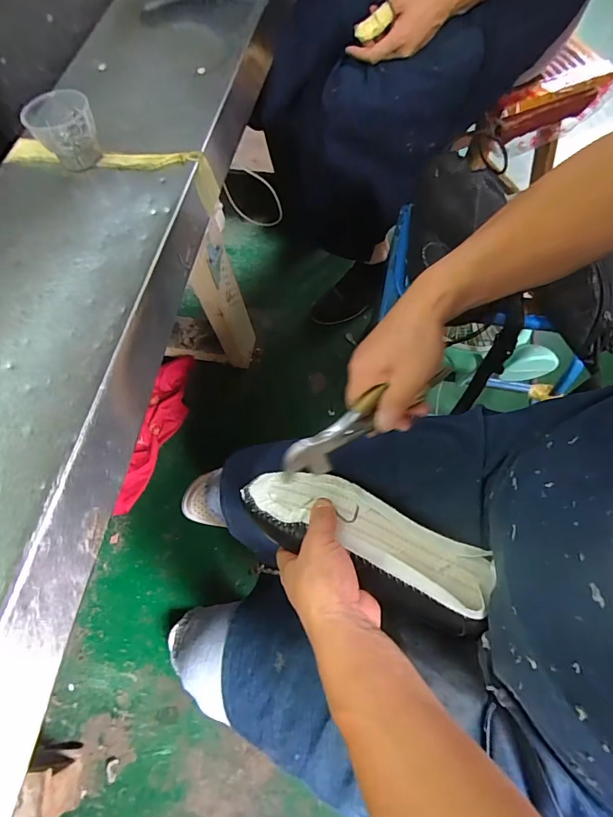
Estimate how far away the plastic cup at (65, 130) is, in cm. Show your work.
Edges: (52, 90), (79, 172)
Physical span ≈ 8.9 cm
Span in the image = √((79 - 52)² + (172 - 90)²) = 86 px
Focal length ≈ 420 px
Distance from the camera = focal length × physical span / span in the image = 420 × 8.9 / 86 = 43.5 cm
